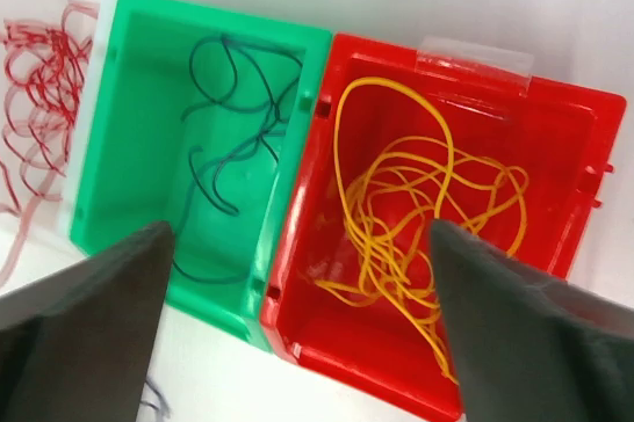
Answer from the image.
The arm's lateral step to align the jaws with the green plastic bin at (166,135) is 3.3 in to the left.
